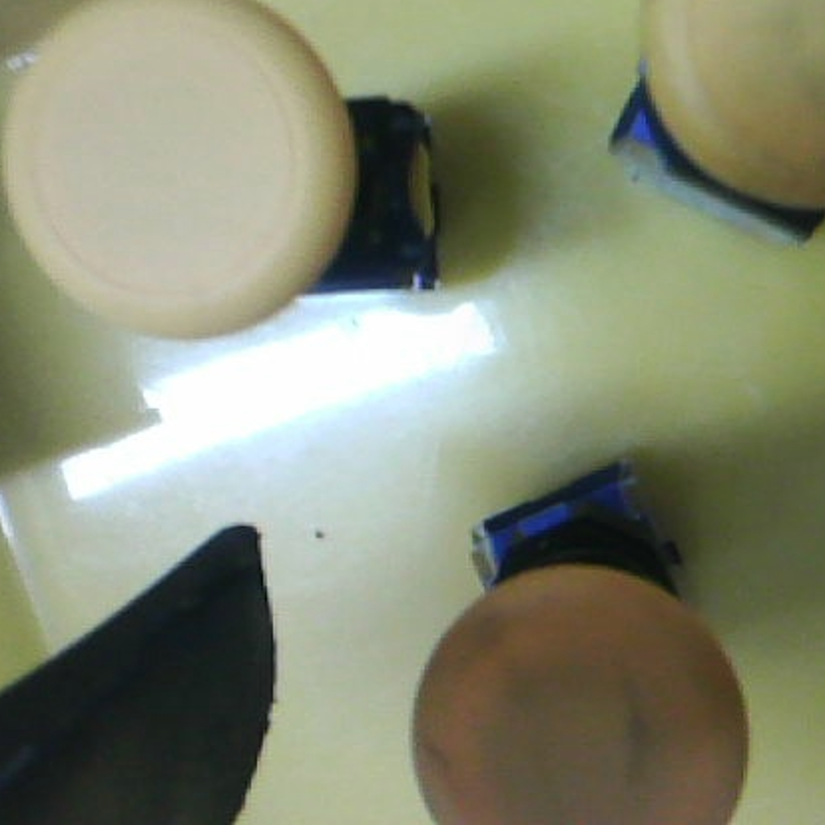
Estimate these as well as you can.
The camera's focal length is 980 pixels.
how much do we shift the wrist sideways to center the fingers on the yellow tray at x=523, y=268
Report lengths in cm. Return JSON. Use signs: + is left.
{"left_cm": 1}
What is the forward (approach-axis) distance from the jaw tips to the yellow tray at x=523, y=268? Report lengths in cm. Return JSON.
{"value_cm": 8}
